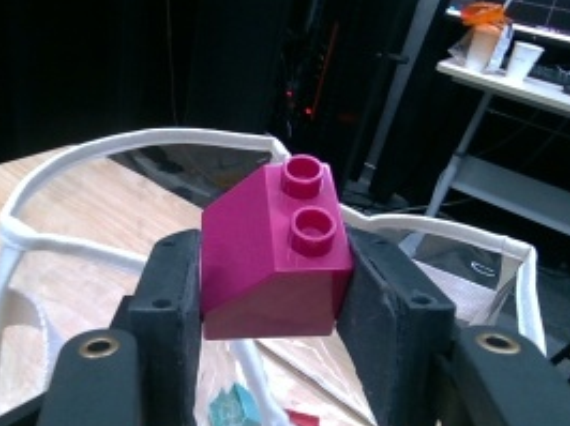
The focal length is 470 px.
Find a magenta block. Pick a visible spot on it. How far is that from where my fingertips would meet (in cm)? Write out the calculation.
Where the fingertips would meet: pixel (269, 260), depth: about 11.2 cm
Magenta block: pixel (275, 249), depth: about 8.7 cm
Ahead = object depth - fingertip depth = 8.7 - 11.2 = -2.5 cm
Right of the fingertips: about -0.1 cm
Down from the fingertips: about -0.4 cm
Straight-line distance = sqrt(ahead^2 + right^2 + down^2) = sqrt((-2.5)^2 + (-0.1)^2 + (-0.4)^2) = 2.5 cm
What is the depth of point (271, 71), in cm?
148.8
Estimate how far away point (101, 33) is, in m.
1.56
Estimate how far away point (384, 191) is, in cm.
205.4
